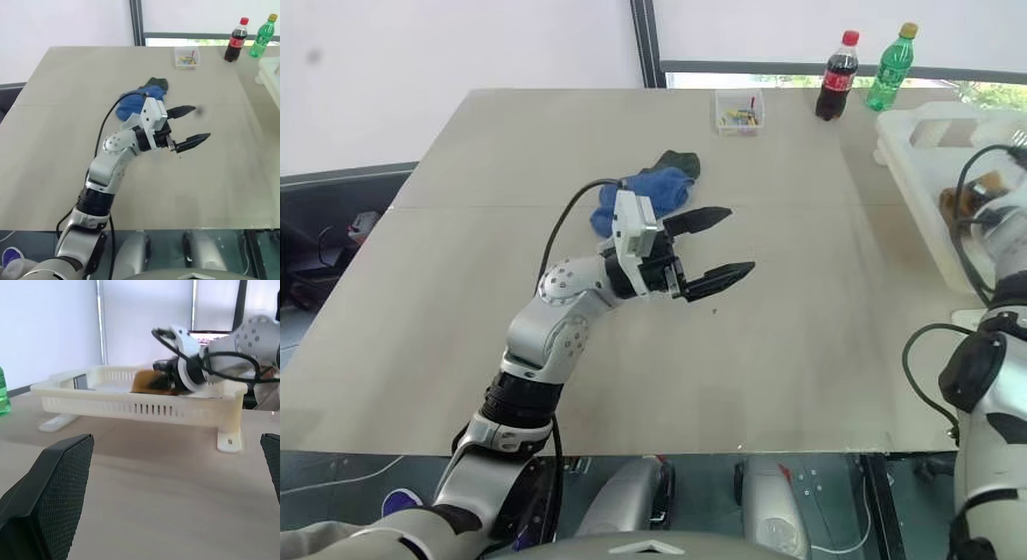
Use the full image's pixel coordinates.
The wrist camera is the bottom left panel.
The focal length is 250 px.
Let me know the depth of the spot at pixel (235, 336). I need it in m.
The camera is 0.325 meters from the spot at pixel (235, 336).
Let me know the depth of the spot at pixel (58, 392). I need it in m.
The camera is 0.431 meters from the spot at pixel (58, 392).
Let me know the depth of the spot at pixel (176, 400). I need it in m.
The camera is 0.358 meters from the spot at pixel (176, 400).
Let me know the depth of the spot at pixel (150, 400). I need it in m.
The camera is 0.374 meters from the spot at pixel (150, 400).
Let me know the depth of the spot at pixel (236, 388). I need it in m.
The camera is 0.399 meters from the spot at pixel (236, 388).
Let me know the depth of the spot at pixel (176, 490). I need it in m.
The camera is 0.323 meters from the spot at pixel (176, 490).
